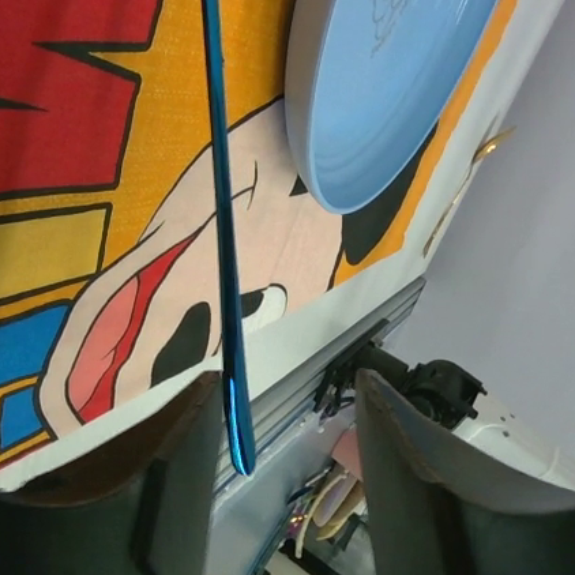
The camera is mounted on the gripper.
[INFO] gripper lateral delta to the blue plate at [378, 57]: Right by 0.04 metres
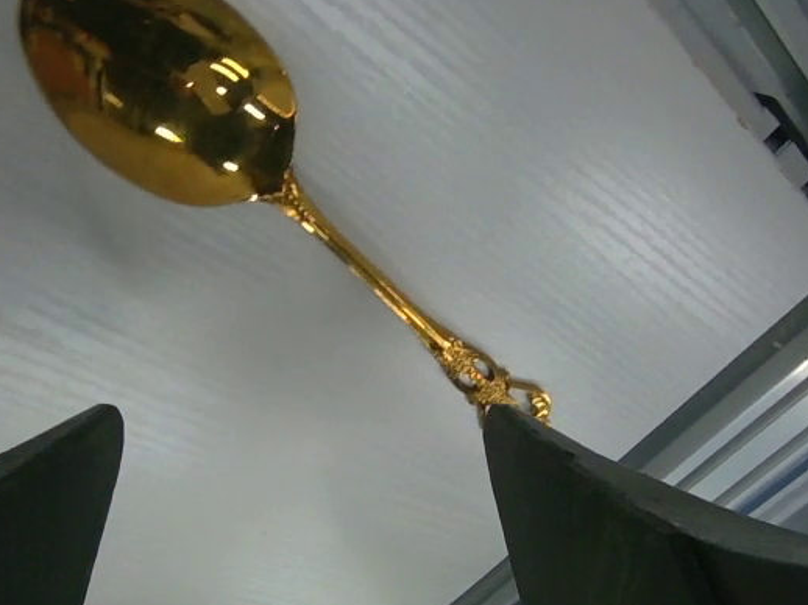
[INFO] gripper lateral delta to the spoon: Left by 0.03 metres
